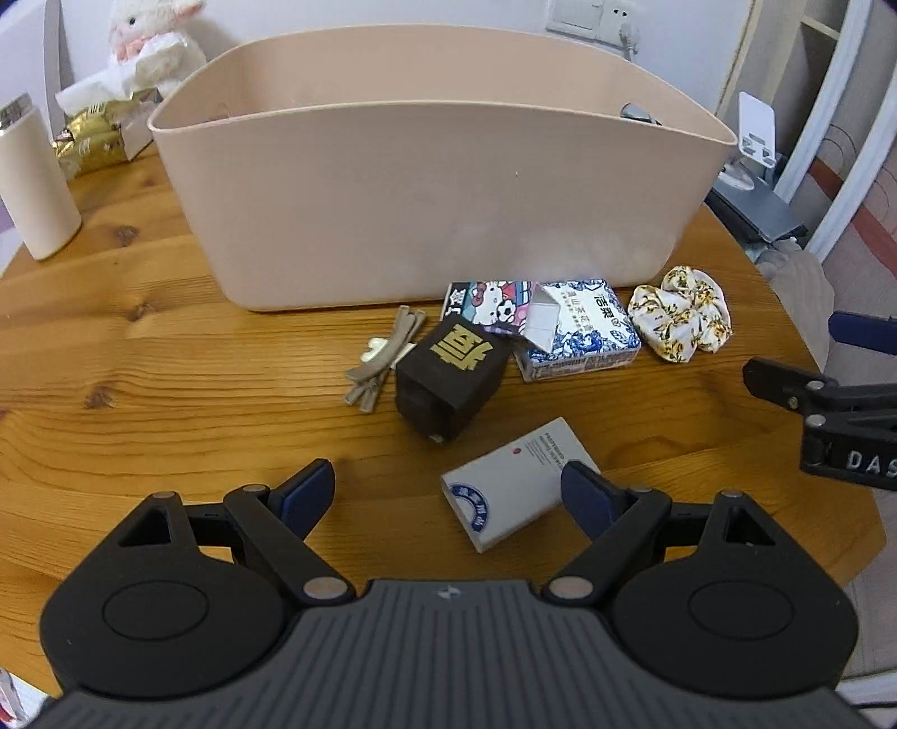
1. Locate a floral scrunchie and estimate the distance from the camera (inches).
(682, 317), 8 in
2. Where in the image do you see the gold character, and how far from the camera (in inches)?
(461, 347), 7 in
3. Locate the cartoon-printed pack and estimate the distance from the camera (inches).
(488, 303), 7 in
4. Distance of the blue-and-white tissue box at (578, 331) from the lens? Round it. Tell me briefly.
It's 8 in away.
